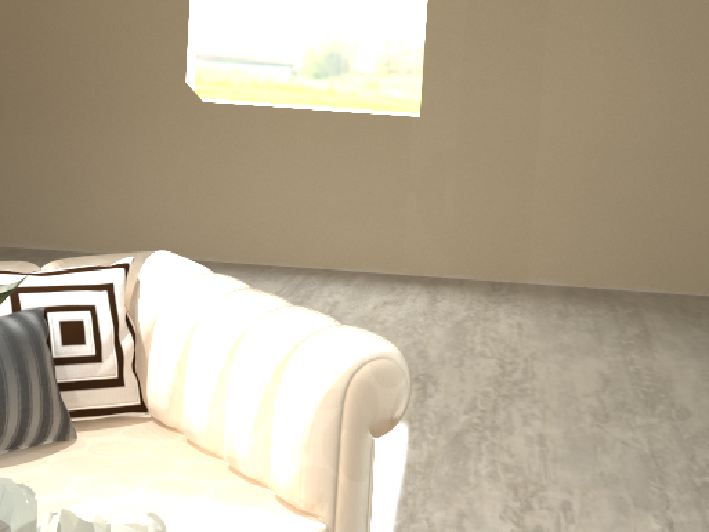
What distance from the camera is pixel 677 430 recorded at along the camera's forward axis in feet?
9.84

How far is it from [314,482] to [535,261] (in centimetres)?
326

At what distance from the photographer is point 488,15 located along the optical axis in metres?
4.49

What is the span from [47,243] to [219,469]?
335 cm

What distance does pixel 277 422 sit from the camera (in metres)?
1.52

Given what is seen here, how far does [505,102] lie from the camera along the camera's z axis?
455cm

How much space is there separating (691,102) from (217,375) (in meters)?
3.26

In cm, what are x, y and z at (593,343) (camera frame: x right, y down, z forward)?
(74, 24, 381)

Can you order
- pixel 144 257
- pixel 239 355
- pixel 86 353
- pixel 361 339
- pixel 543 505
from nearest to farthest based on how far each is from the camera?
pixel 361 339 → pixel 239 355 → pixel 86 353 → pixel 144 257 → pixel 543 505

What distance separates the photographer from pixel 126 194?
4.74 metres

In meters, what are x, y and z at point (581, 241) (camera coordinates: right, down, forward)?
(0.86, -0.09, 4.62)

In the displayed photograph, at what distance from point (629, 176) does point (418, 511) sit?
245 centimetres

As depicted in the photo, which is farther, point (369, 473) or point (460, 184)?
point (460, 184)

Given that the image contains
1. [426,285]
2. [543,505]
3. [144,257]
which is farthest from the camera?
[426,285]

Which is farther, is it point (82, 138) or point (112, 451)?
point (82, 138)

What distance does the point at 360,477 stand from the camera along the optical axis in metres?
1.51

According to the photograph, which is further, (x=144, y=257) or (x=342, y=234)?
(x=342, y=234)

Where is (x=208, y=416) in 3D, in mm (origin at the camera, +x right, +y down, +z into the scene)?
(-192, 197, 1669)

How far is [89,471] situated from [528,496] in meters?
1.20

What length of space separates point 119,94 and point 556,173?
1.68m

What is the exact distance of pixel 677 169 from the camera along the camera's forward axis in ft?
14.9

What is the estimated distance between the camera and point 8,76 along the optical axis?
4694 mm

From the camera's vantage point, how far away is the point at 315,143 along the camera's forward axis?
464cm
